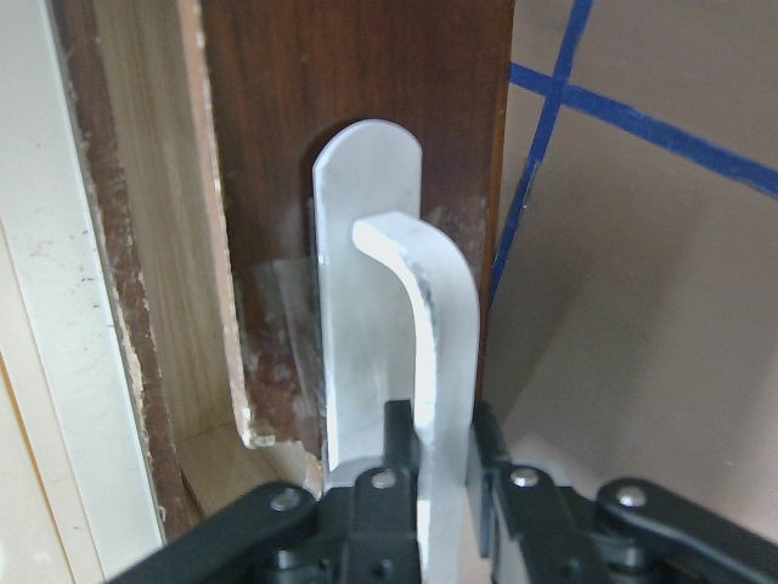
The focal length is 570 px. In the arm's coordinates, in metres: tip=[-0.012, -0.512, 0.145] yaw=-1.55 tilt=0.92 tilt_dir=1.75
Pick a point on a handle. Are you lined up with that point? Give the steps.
Handle: pixel (413, 305)
Going straight down, the gripper lands at: (710, 305)
Error right in the picture ≈ 0.015 m (as if seen from straight overhead; perspective puts the point's pixel left of the landing spot)
Error up in the picture ≈ 0.046 m
Picture right, in the arm's axes = (cos(yaw), sin(yaw)) = (cos(-1.55), sin(-1.55)) = (0.021, -1.000)
Picture up, in the arm's axes = (-sin(yaw), cos(yaw)) = (1.000, 0.021)
Move = error right × picture right + error up × picture up = 0.015 × (0.021, -1.000) + 0.046 × (1.000, 0.021) = (0.046, -0.014) m
Target = tip + move = (-0.012, -0.512) + (0.046, -0.014) = (0.034, -0.526) m
Distance to move = √(0.046² + (-0.014)²) = 0.048 m
Lined up (within 0.02 m)? 0.048 ≥ 0.02, so no
